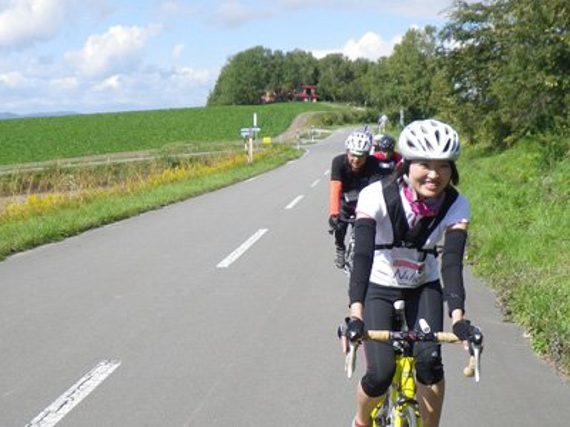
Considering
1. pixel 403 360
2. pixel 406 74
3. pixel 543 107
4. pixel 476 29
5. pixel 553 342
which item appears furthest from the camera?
pixel 406 74

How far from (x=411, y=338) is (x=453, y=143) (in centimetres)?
84

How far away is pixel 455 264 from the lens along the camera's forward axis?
2915 millimetres

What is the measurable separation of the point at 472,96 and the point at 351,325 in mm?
23439

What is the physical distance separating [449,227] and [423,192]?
24cm

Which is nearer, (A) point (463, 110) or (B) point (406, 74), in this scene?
(A) point (463, 110)

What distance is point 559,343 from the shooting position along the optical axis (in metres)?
4.95

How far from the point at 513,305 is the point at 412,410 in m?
3.73

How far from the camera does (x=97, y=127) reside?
72.1 metres

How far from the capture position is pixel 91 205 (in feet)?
46.9

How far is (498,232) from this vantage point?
9.34 meters

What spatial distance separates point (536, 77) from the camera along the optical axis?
18800mm

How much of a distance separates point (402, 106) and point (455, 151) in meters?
59.5

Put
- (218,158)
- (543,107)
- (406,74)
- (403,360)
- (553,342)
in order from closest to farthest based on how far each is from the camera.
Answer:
(403,360)
(553,342)
(543,107)
(218,158)
(406,74)

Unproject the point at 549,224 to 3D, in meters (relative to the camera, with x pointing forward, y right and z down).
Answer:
(9.60, 3.73, 0.15)

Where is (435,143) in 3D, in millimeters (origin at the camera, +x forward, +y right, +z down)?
(2813, 629, -298)

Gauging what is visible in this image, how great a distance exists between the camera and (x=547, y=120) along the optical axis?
64.7 feet

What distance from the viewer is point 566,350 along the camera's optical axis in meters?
4.85

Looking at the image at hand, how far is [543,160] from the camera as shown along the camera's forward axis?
16.7 m

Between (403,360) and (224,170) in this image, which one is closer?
(403,360)

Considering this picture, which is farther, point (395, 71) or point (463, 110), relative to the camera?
point (395, 71)

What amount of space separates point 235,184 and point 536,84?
9360mm

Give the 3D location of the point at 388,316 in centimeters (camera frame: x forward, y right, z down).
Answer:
(307, 47, 48)
